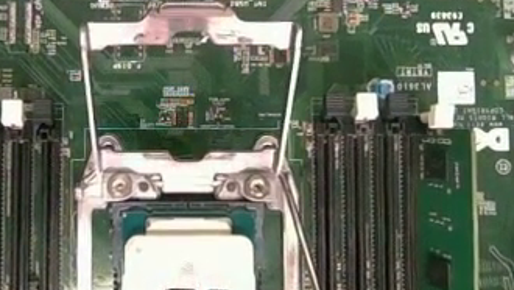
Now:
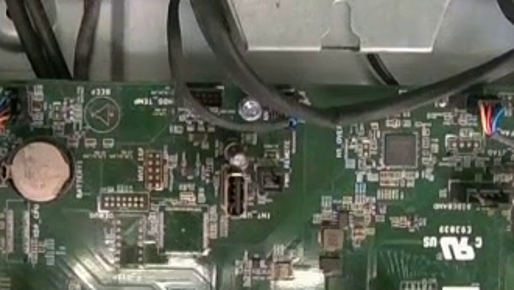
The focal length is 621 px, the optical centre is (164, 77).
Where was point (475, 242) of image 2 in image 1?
[467, 27]
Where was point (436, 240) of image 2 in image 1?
[429, 26]
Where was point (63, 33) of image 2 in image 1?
out of view
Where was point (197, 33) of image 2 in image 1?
out of view
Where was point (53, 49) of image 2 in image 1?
out of view
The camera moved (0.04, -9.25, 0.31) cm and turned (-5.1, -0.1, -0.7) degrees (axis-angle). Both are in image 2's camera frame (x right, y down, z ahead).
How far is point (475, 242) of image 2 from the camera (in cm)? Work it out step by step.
In image 1: (467, 27)
Lens distortion: small
Without the rotation = (467, 27) rotated by (5.1, 0.1, 0.7) degrees = (473, -25)
Disparity in y = -25 - 242 = -267 px
Pixels from centre = -25 - 77 = -102 px
Depth = (focal length * move down - pixels from centre * move ahead) / disparity = (621 * (-9.25) - (-102) * 0.31) / (-267) = (-5744.25 - (-31.62)) / (-267) = -5712.63 / (-267) = 21.4 cm
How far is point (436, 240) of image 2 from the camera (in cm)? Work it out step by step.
In image 1: (429, 26)
Lens distortion: small
Without the rotation = (429, 26) rotated by (5.1, 0.1, 0.7) degrees = (434, -27)
Disparity in y = -27 - 240 = -267 px
Pixels from centre = -27 - 77 = -104 px
Depth = (focal length * move down - pixels from centre * move ahead) / disparity = (621 * (-9.25) - (-104) * 0.31) / (-267) = (-5744.25 - (-32.24)) / (-267) = -5712.01 / (-267) = 21.4 cm
